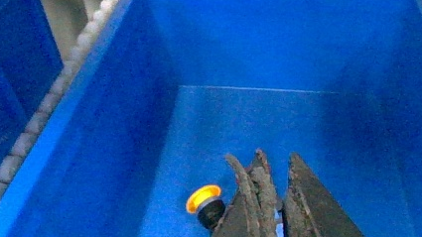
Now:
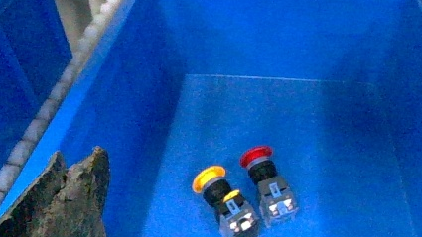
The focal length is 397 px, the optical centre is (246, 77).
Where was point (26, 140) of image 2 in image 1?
[13, 155]
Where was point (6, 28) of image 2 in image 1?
out of view
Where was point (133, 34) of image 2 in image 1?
[124, 46]
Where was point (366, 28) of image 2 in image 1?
[367, 38]
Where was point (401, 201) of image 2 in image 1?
[404, 221]
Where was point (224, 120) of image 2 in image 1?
[220, 134]
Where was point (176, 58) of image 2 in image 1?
[170, 68]
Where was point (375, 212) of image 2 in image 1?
[377, 233]
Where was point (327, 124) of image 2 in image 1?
[326, 138]
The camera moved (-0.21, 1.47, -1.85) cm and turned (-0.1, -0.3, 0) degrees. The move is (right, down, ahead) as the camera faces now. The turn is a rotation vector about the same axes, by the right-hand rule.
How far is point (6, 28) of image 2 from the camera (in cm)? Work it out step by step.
Same point in image 1: out of view, so can't triangulate
Depth by eye: about 45.6 cm
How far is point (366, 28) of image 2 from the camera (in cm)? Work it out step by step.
Same point in image 1: (367, 38)
Lens distortion: small
Without the rotation = (367, 38) rotated by (0.1, 0.3, 0) degrees = (369, 37)
Disparity in y = 37 - 28 = 9 px, too small to triangulate
Depth by eye: about 52.5 cm
